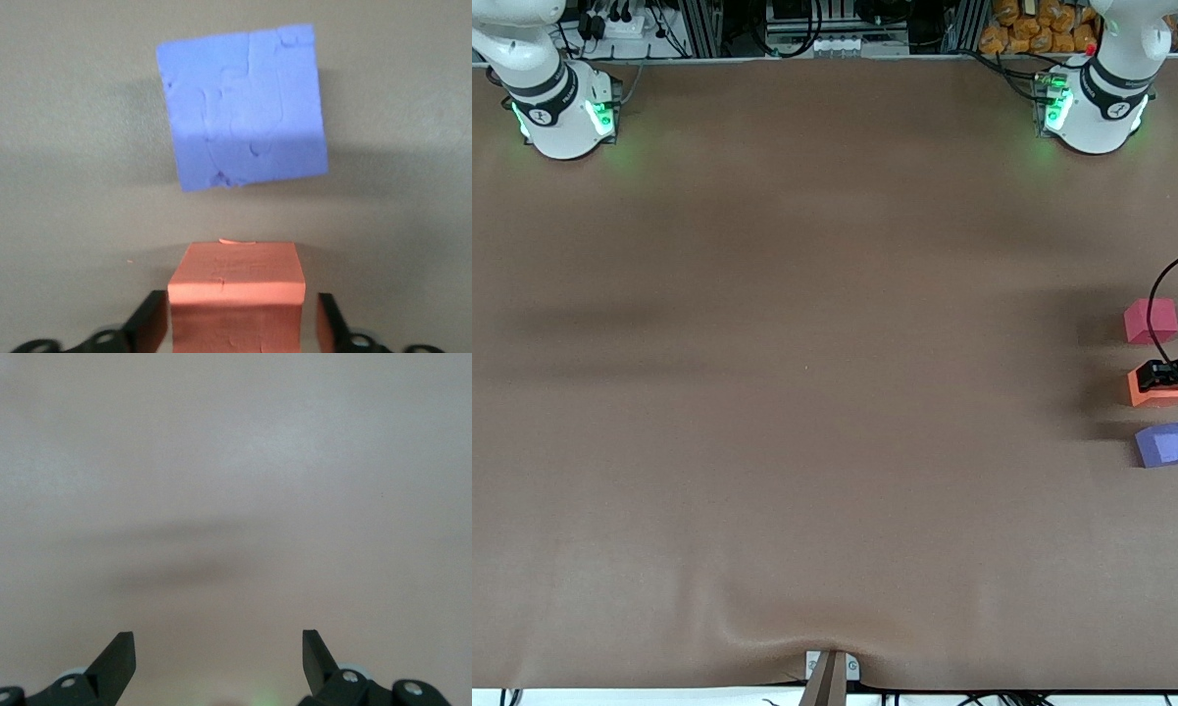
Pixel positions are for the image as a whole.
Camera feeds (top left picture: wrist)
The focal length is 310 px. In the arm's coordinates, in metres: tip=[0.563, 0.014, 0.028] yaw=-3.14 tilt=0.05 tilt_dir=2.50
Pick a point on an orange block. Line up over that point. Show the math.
Orange block: pixel (236, 279)
Going straight down, the gripper lands at: (242, 315)
Error right in the image ≈ -0.001 m
Error up in the image ≈ 0.028 m
Image right, in the arm's axes = (cos(yaw), sin(yaw)) = (cos(-3.14), sin(-3.14)) = (-1.000, -0.002)
Image up, in the arm's axes = (-sin(yaw), cos(yaw)) = (0.002, -1.000)
Move = error right × image right + error up × image up = -0.001 × (-1.000, -0.002) + 0.028 × (0.002, -1.000) = (0.001, -0.028) m
Target = tip + move = (0.563, 0.014) + (0.001, -0.028) = (0.564, -0.014) m
Distance to move = √(0.001² + (-0.028)²) = 0.028 m
Lined up already (within 0.02 m)? 0.028 ≥ 0.02, so no
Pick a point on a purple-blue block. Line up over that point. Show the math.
Purple-blue block: pixel (243, 105)
Going straight down, the gripper lands at: (242, 315)
Error right in the image ≈ 0.004 m
Error up in the image ≈ 0.103 m
Image right, in the arm's axes = (cos(yaw), sin(yaw)) = (cos(-3.14), sin(-3.14)) = (-1.000, -0.002)
Image up, in the arm's axes = (-sin(yaw), cos(yaw)) = (0.002, -1.000)
Move = error right × image right + error up × image up = 0.004 × (-1.000, -0.002) + 0.103 × (0.002, -1.000) = (-0.004, -0.103) m
Target = tip + move = (0.563, 0.014) + (-0.004, -0.103) = (0.559, -0.089) m
Distance to move = √((-0.004)² + (-0.103)²) = 0.103 m
Lined up already (within 0.02 m)? 0.103 ≥ 0.02, so no
